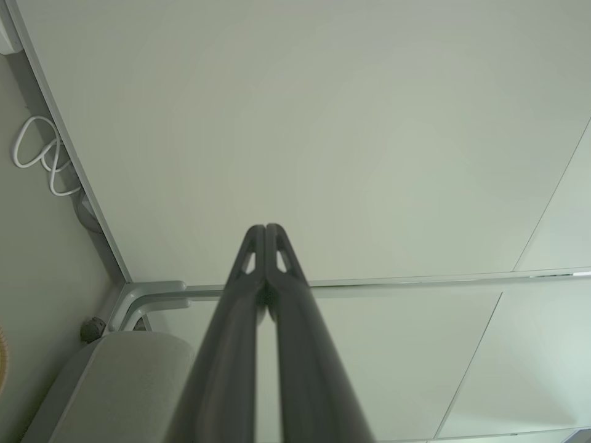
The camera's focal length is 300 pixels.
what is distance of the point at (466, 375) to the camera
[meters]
around 1.210 meters
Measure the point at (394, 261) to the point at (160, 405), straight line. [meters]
around 0.688 meters
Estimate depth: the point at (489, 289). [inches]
around 37.1 inches
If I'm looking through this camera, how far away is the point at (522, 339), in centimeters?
around 108.2 centimeters
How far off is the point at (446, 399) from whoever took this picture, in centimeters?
around 131.6 centimeters
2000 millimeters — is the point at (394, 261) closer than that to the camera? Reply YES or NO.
YES
